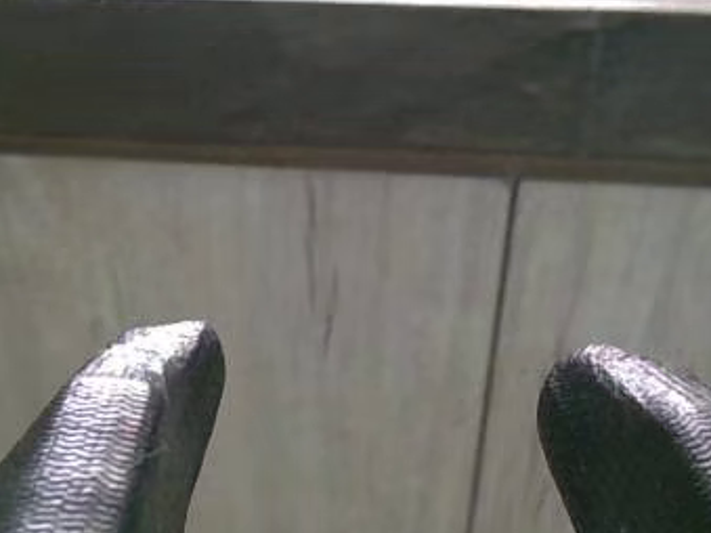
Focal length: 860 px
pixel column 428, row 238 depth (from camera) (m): 0.487
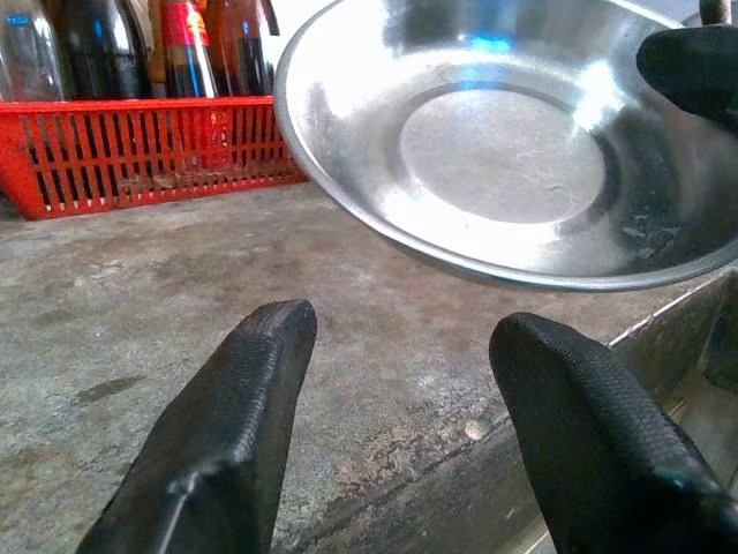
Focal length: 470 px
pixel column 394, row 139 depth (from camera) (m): 0.191
